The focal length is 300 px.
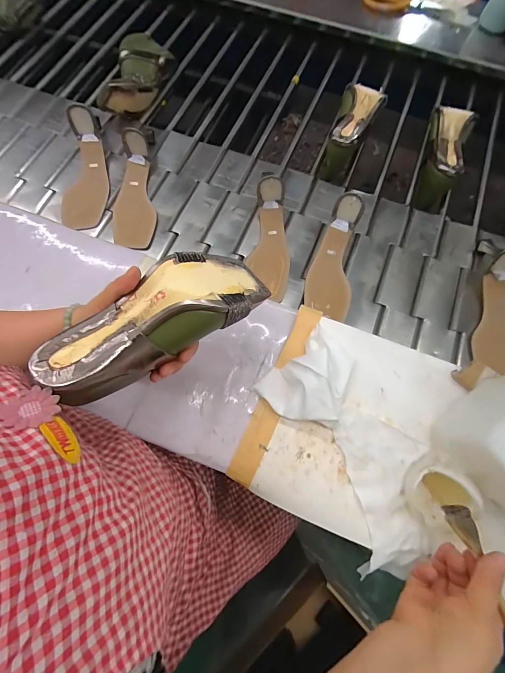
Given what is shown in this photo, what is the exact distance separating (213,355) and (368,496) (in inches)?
10.43

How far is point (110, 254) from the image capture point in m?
0.510

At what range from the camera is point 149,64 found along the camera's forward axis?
25.04 inches

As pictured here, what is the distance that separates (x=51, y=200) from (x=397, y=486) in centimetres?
72.8

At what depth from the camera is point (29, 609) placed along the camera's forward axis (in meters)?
0.163

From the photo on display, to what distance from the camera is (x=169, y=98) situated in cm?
94.6

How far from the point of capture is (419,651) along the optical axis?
24.9 cm

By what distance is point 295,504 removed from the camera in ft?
1.226

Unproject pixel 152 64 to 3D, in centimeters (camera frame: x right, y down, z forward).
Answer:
(-20.9, -57.2, 64.1)

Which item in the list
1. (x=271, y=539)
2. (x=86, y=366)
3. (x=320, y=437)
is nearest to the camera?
(x=86, y=366)

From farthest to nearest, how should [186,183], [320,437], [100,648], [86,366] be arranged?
[186,183], [320,437], [86,366], [100,648]

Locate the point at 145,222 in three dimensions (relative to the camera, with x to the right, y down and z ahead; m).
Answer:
(-0.192, -0.207, 0.551)

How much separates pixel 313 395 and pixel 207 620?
35.2 cm

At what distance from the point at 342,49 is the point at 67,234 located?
77.6cm

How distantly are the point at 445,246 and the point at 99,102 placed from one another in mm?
726

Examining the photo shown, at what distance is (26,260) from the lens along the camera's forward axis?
0.484 meters

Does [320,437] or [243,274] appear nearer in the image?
[243,274]

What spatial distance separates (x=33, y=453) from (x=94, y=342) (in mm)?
98

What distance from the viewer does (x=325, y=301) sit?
0.506m

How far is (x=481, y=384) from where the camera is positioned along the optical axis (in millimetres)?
395

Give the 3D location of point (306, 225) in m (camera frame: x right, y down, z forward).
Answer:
(0.103, -0.209, 0.575)

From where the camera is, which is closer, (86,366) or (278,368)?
(86,366)

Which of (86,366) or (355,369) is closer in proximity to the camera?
(86,366)
